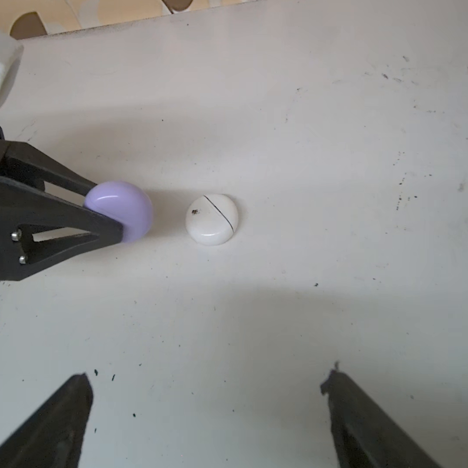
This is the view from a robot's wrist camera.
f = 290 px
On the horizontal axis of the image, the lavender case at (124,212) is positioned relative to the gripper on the left.
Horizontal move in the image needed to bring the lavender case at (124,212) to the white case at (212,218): right.
